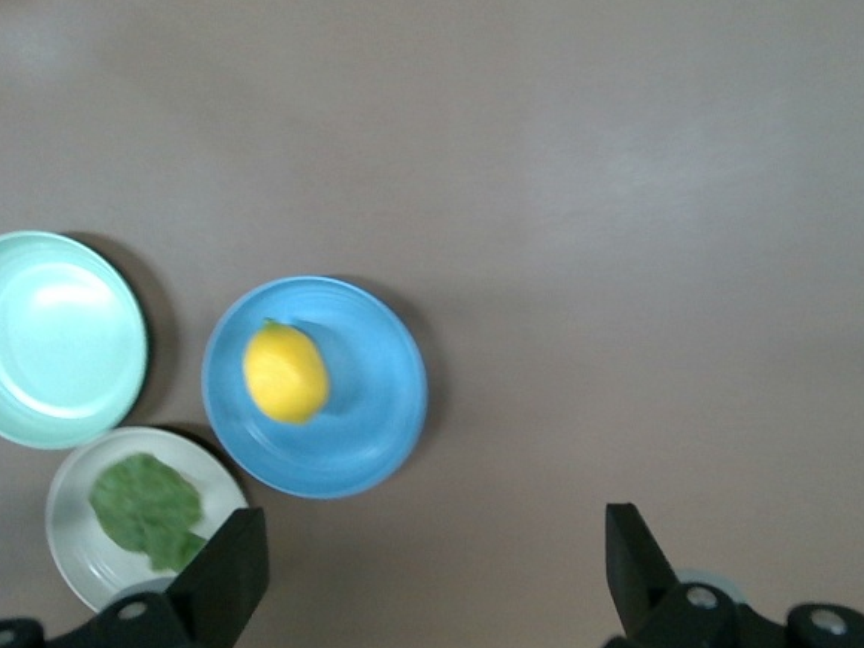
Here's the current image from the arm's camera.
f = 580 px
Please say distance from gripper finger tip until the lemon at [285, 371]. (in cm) roughly 33.4 centimetres
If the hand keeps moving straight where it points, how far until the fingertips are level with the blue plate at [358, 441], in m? roughly 0.346 metres
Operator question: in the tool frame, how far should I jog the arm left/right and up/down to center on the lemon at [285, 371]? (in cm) 14.0 centimetres to the left and 3.0 centimetres down
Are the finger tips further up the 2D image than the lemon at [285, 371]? no
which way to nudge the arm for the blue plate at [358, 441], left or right left
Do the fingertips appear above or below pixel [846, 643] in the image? above
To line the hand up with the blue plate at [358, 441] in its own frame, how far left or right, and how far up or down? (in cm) 9.2 centimetres to the left and 10.6 centimetres down
